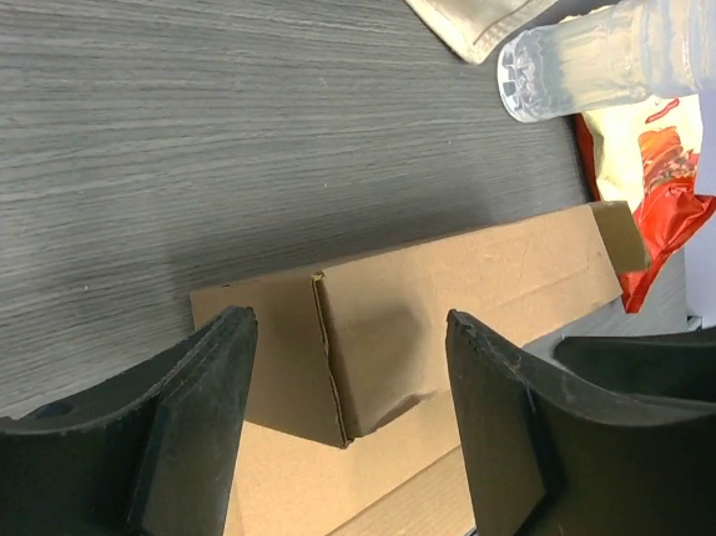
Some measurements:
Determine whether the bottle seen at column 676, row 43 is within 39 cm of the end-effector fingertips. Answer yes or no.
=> Yes.
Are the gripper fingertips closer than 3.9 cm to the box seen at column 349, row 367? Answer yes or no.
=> Yes.
